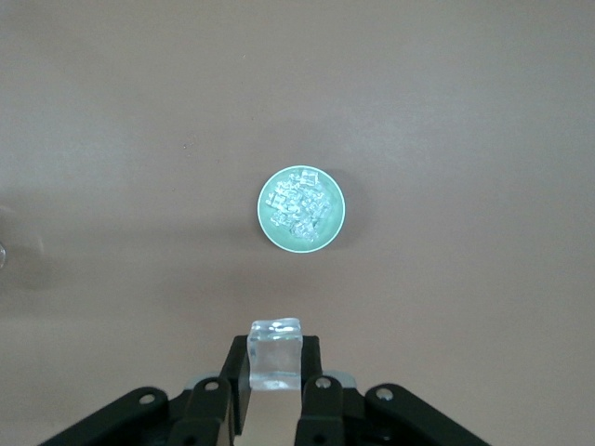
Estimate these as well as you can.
> What's the range from the camera to the pale green bowl @ [263, 224], in cm? A rough figure will do. Don't use digits.
Fifty-six centimetres.
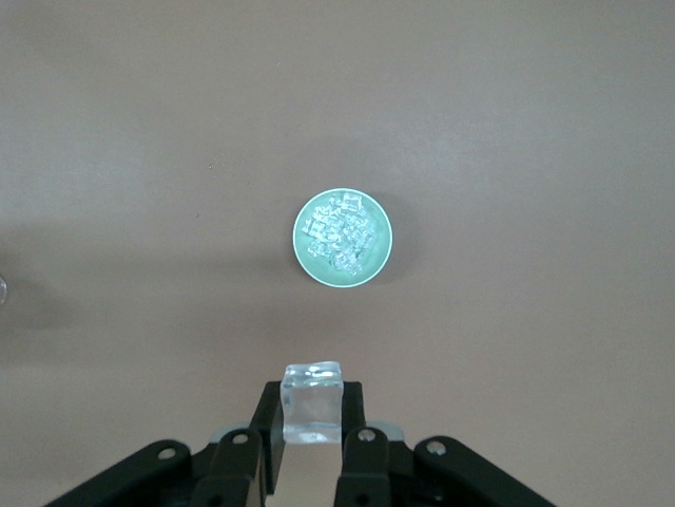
> What's the range from the camera to the pale green bowl @ [384, 240], in cm? A rough figure will do. Don't use digits.
Fifty-six centimetres.
